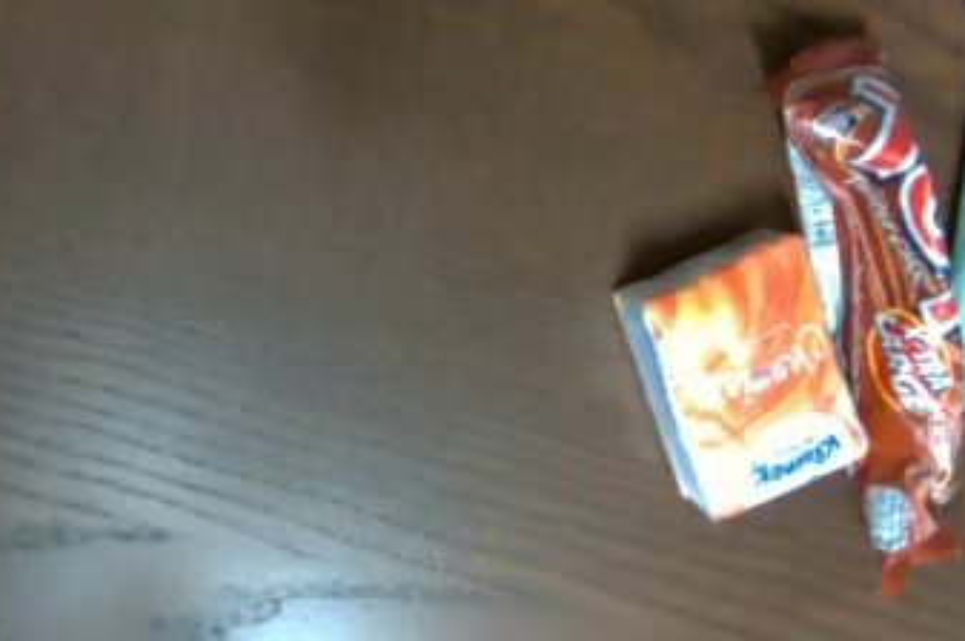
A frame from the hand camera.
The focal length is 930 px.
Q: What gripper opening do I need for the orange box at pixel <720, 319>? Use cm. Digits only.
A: 5.3
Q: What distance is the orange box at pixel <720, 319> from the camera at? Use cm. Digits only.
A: 25.9
